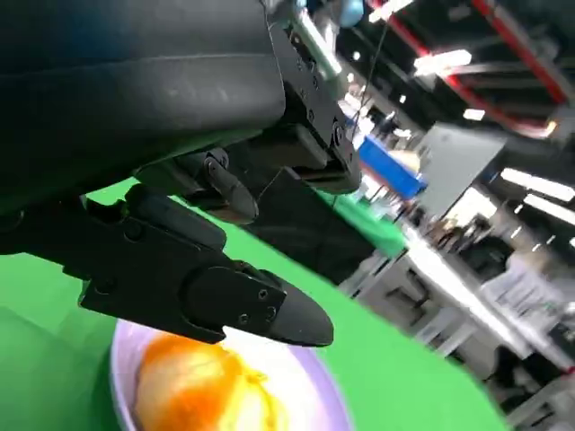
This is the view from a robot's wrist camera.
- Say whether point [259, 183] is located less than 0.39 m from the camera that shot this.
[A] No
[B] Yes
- [A]
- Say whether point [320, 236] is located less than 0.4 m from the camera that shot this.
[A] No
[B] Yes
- [A]
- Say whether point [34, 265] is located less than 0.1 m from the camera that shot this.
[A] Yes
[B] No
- [B]
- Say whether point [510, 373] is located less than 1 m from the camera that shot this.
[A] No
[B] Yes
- [A]
